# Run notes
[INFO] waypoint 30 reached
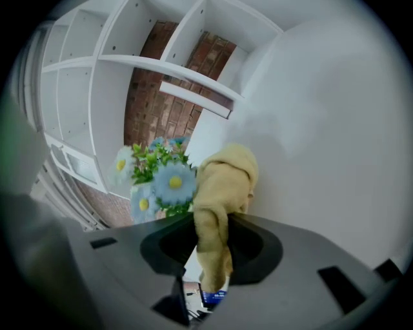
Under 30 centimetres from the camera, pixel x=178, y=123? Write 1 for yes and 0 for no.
0

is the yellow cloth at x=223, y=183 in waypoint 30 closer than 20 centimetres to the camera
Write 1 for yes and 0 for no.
1

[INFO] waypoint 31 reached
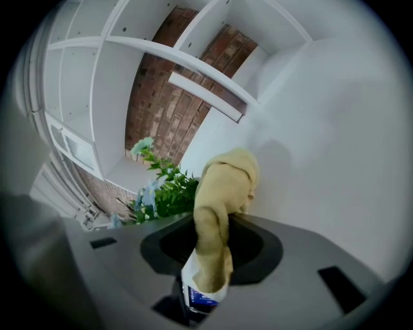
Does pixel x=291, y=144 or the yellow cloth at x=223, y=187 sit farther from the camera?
pixel x=291, y=144

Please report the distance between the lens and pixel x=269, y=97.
around 20.1 centimetres

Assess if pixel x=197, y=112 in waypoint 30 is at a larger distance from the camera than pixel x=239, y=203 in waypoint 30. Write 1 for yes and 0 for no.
1

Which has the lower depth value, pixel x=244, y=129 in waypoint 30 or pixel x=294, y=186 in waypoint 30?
pixel x=294, y=186 in waypoint 30

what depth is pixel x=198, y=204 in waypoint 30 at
around 9.1 centimetres

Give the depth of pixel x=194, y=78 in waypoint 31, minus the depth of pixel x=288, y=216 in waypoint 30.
30.0 centimetres

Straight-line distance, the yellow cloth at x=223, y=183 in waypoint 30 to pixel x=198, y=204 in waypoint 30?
around 3.3 centimetres

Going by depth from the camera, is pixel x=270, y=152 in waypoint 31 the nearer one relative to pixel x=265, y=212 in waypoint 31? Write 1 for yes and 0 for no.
0

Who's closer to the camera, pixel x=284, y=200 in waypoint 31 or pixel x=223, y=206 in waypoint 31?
pixel x=223, y=206 in waypoint 31

